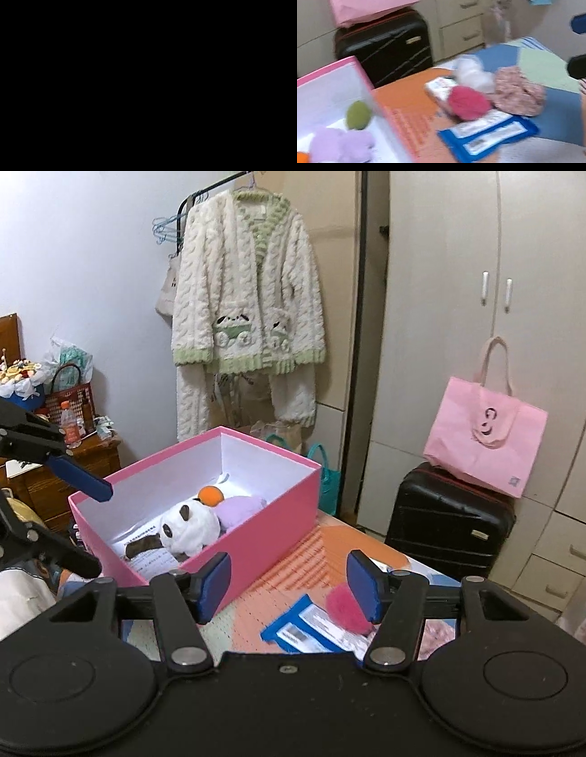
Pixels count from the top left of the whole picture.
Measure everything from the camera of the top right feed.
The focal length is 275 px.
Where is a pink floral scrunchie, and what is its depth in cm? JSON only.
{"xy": [518, 94], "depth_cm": 42.5}
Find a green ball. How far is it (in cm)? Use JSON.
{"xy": [358, 115], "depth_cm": 40.5}
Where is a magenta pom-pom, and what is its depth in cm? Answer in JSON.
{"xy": [468, 102], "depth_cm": 40.1}
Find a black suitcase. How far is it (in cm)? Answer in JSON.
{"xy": [386, 47], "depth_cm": 92.6}
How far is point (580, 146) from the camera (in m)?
0.397
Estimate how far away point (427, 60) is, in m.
1.064
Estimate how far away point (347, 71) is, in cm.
39.3
